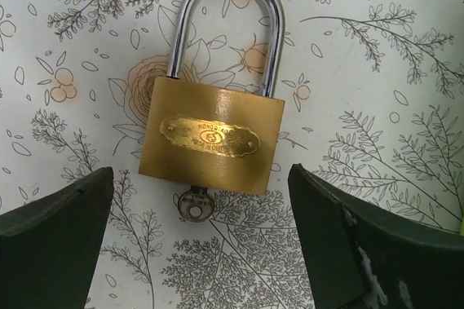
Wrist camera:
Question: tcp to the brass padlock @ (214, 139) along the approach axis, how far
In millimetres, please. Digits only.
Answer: 17

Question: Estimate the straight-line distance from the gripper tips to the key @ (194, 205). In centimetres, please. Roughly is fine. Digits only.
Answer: 3

